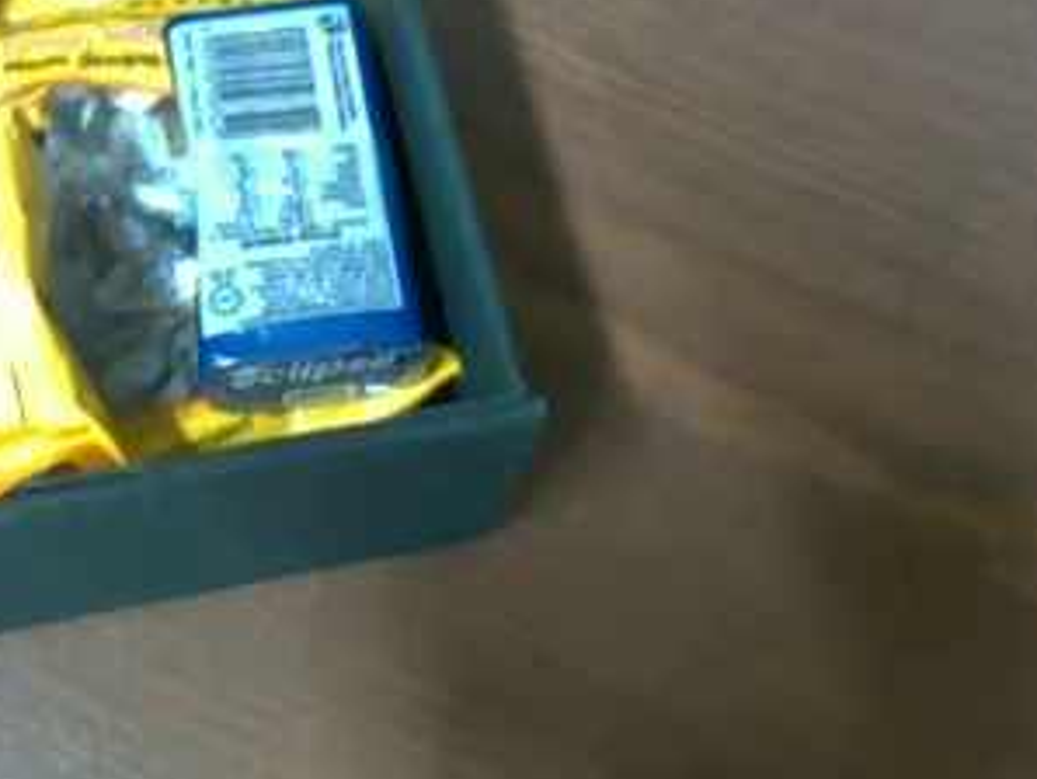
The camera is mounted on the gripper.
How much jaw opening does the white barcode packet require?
0.034 metres.
